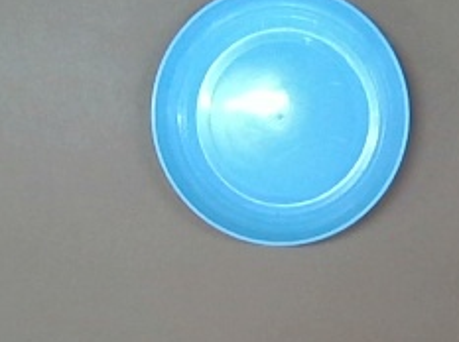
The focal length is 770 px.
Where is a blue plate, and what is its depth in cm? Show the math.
Position in the image: (280, 103)
Endpoints: (152, 114), (408, 114)
Span in pixels = 408 - 152 = 256 px
Physical span ≈ 19.8 cm
Distance from the camera = focal length · physical span / span in pixels = 770 · 19.8 / 256 = 59.6 cm
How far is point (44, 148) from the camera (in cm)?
62.1
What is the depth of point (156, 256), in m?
0.632
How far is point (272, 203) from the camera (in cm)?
61.5
